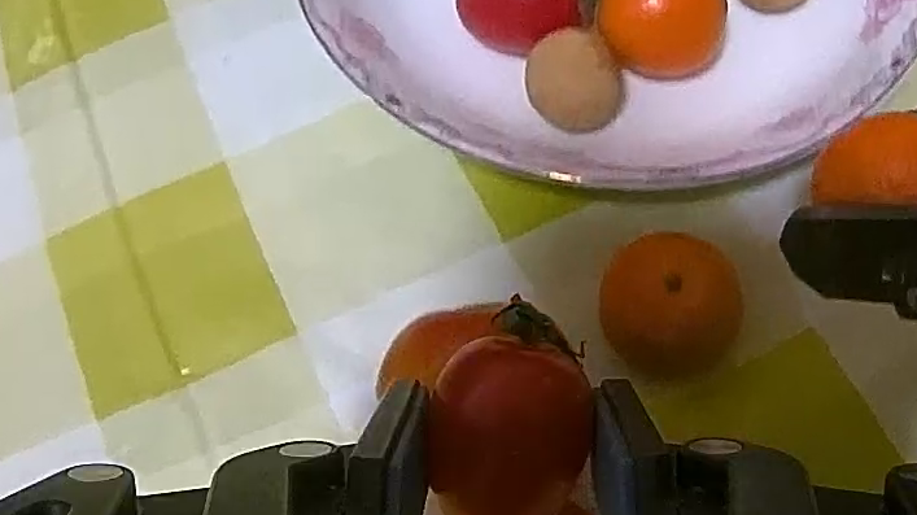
Q1. If you number the objects in this photo along a horizontal line so that the loose mandarin at (669, 301) gets a smaller number than the red tomato at (511, 439), do you start counting from the left or right?
A1. Right

Q2. If the photo were rotated 180 degrees, which side of the red tomato at (511, 439) would the loose mandarin at (669, 301) be on, left or right?
A2. Left

Q3. Suppose you skip the red tomato at (511, 439) except when it is farther from the camera than the loose mandarin at (669, 301). Do you skip the red tomato at (511, 439)?
A3. Yes

Q4. Suppose a lens blur is added that grows stronger with distance from the camera. Which of the loose mandarin at (669, 301) or the red tomato at (511, 439) would be less blurred?
A4. The red tomato

